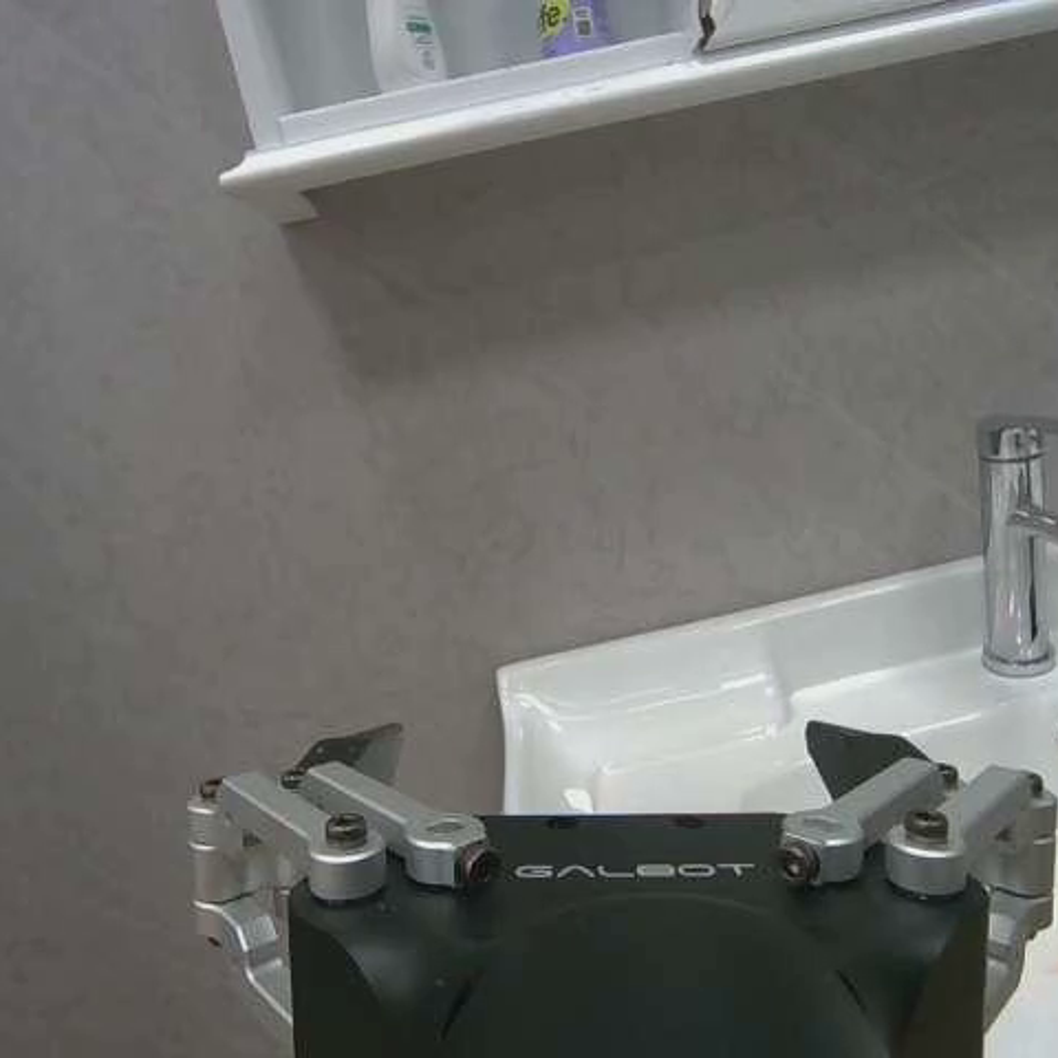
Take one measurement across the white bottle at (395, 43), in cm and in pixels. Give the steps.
Physical size ≈ 4.2 cm
Edges: (370, 47), (438, 37)
Apparent size = √((438 - 370)² + (47 - 37)²) = 69 px
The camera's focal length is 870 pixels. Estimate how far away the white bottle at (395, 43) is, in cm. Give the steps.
Distance = focal length · physical size / apparent size = 870 · 4.2 / 69 = 53.0 cm
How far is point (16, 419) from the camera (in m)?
0.64
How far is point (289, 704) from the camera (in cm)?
70.4
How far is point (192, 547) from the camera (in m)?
0.67
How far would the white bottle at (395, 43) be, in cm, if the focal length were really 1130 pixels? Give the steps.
Distance = focal length · physical size / apparent size = 1130 · 4.2 / 69 = 68.8 cm
